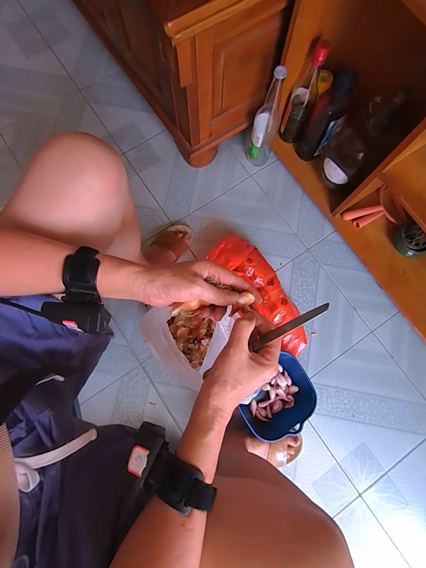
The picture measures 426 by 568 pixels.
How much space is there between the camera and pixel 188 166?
0.862 m

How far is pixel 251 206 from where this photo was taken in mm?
836

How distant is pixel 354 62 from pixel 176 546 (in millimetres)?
981

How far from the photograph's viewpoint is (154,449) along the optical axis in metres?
0.278

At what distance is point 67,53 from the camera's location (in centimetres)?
97.3

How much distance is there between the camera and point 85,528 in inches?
11.16

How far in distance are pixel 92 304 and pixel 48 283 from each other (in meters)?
0.054

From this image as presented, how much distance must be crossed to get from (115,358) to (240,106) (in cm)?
76.9

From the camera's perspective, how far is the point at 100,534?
279 mm

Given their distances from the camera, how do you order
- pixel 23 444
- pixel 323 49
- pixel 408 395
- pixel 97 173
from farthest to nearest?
pixel 408 395 > pixel 323 49 > pixel 97 173 > pixel 23 444

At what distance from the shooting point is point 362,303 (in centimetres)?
78.2

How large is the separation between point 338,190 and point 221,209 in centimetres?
33.8

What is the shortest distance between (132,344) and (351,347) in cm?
61.9

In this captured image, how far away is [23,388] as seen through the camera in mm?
298

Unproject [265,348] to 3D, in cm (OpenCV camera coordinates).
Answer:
(6.1, 7.5, 30.9)

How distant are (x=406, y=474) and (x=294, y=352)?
0.432m

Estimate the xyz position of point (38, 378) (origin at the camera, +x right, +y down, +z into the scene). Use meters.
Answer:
(-0.209, 0.113, 0.319)

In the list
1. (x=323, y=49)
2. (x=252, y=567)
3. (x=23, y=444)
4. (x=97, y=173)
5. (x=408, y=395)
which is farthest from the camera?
(x=408, y=395)

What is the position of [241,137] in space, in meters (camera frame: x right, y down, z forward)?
(0.093, -0.483, 0.875)

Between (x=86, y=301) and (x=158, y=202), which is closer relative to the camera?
(x=86, y=301)

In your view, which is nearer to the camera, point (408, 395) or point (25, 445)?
point (25, 445)

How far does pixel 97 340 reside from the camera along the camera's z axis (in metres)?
0.459

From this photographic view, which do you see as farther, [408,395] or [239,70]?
[408,395]
